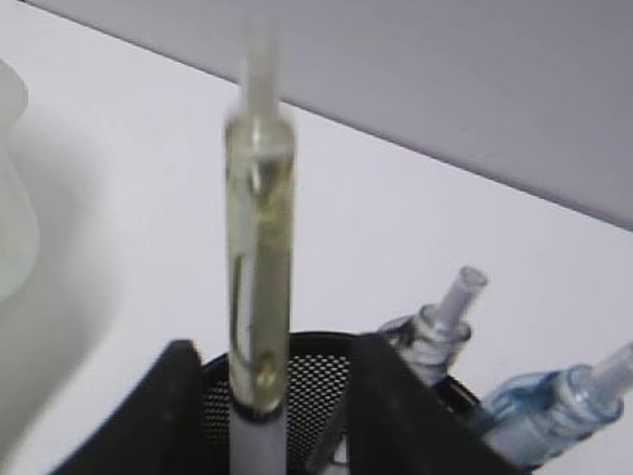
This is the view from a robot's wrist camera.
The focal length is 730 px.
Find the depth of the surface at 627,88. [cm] 25.8 cm
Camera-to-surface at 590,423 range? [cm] 12.0 cm
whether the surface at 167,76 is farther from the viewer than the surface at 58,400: yes
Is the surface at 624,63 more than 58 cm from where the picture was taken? no
